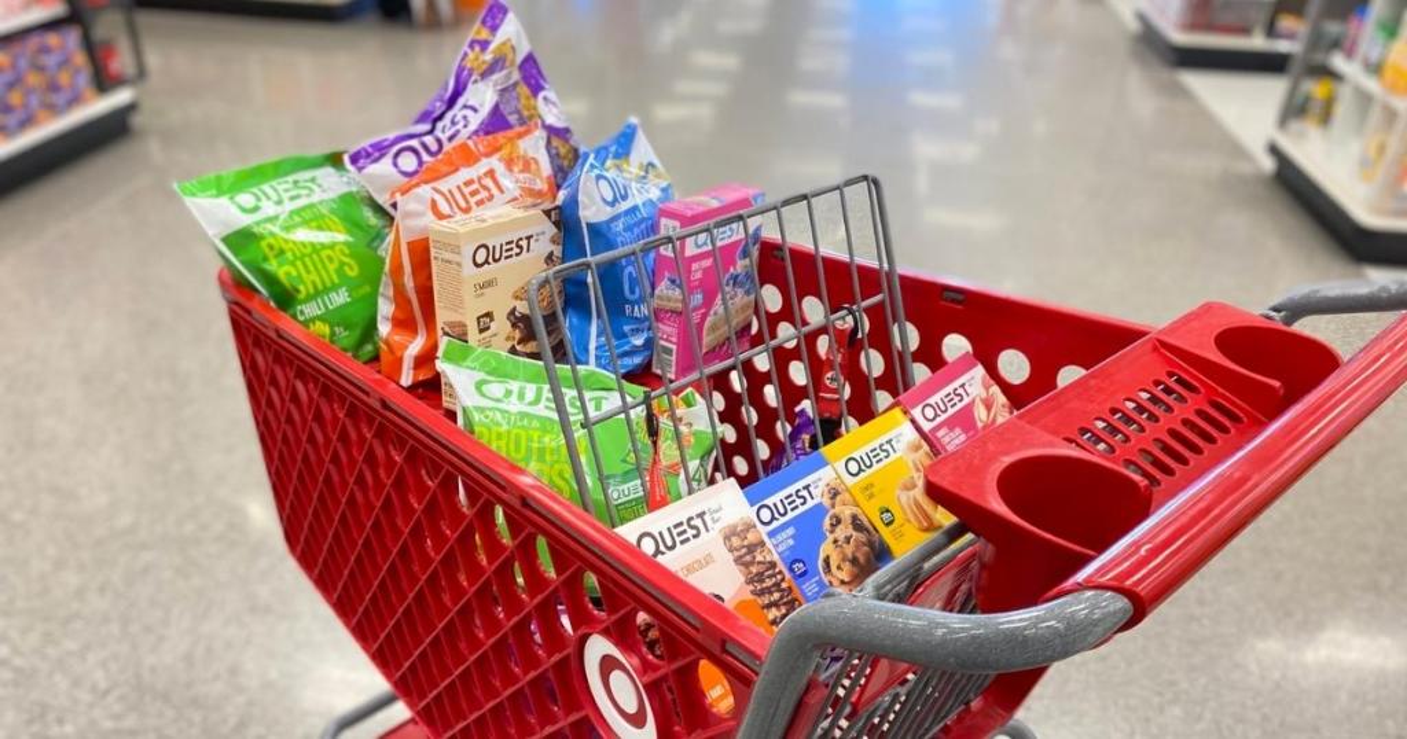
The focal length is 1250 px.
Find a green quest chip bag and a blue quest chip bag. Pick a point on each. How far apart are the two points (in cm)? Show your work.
Green quest chip bag: pixel (537, 427), depth ≈ 75.9 cm
Blue quest chip bag: pixel (601, 228), depth ≈ 82.7 cm
Difference in the image plane ≈ 13.2 cm
Depth difference = 82.7 - 75.9 = 6.8 cm
Total distance = √(difference in the image plane² + depth difference²) = √(13.2² + 6.8²) = 14.8 cm
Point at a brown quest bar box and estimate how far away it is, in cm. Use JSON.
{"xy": [495, 280], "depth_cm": 80.8}
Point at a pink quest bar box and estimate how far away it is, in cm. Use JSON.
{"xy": [704, 282], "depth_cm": 82.8}
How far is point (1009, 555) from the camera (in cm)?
55.7
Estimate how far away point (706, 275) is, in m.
0.83
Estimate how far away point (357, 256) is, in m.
0.87
